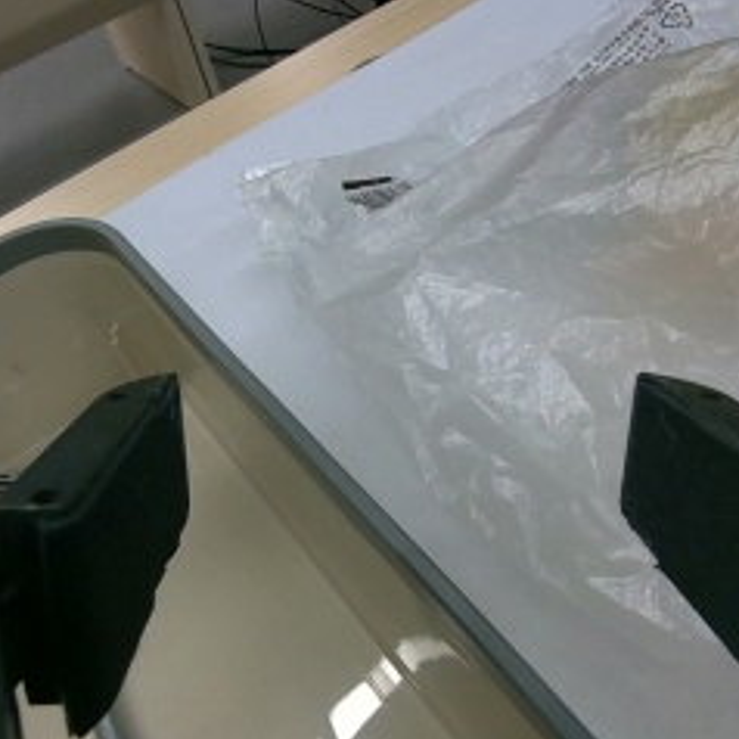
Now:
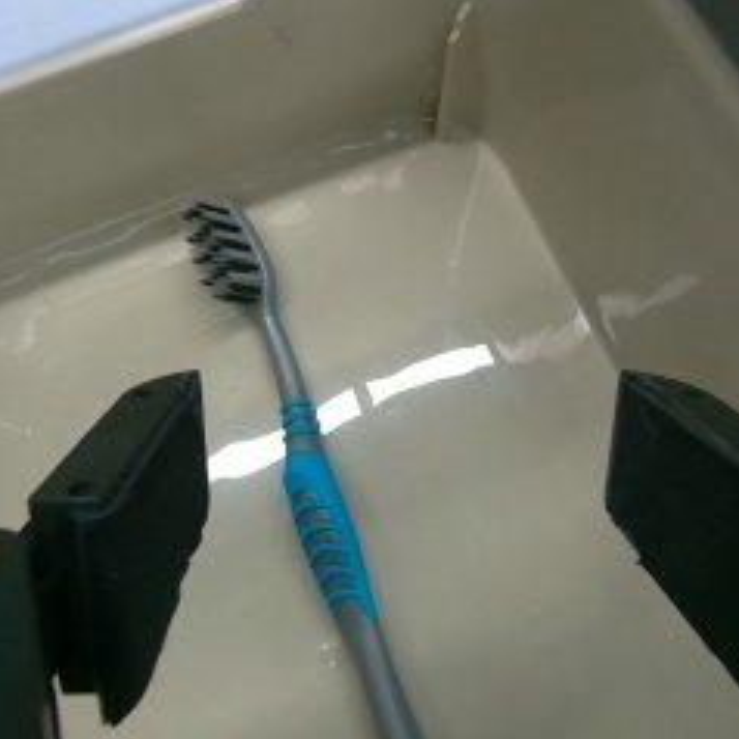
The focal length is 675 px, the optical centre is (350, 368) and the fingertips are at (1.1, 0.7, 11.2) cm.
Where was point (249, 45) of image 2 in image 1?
out of view
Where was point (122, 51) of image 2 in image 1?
out of view
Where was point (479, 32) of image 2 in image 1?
[131, 335]
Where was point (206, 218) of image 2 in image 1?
out of view
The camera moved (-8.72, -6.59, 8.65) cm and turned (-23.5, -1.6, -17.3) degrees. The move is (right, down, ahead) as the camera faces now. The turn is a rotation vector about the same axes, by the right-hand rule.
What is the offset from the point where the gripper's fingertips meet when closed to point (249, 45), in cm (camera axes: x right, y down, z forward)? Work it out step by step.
Match in image 1: out of view, so can't triangulate
Depth by eye ≈ 15.0 cm
Right of the camera = (x − centre x) × depth / focal length = (249 − 350) × 15.0 / 675 = -2.2 cm
Down from the camera = (y − centre y) × depth / focal length = (45 − 368) × 15.0 / 675 = -7.2 cm
From the fingertips = (right, down, depth) − fingertips = (-2.2, -7.2, 15.0) − (1.1, 0.7, 11.2) = (-3.3, -7.9, 3.8) cm
Between the fingers? no
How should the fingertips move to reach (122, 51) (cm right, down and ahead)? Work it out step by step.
Match in image 1: out of view, so can't triangulate
Depth by eye ≈ 14.3 cm
Right of the camera = (x − centre x) × depth / focal length = (122 − 350) × 14.3 / 675 = -4.8 cm
Down from the camera = (y − centre y) × depth / focal length = (51 − 368) × 14.3 / 675 = -6.7 cm
From the fingertips = (right, down, depth) − fingertips = (-4.8, -6.7, 14.3) − (1.1, 0.7, 11.2) = (-5.9, -7.4, 3.1) cm
Between the fingers? no
